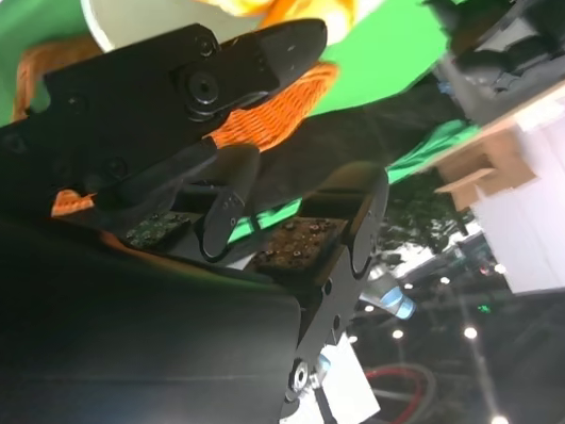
point (x=503, y=135) depth (from camera) = 7 feet.
point (x=455, y=344) depth (from camera) = 17 feet.
point (x=532, y=202) depth (from camera) = 8 feet.
point (x=359, y=91) depth (from camera) = 2 feet.
point (x=515, y=256) depth (from camera) = 8 feet.
point (x=553, y=339) depth (from camera) = 14 feet.
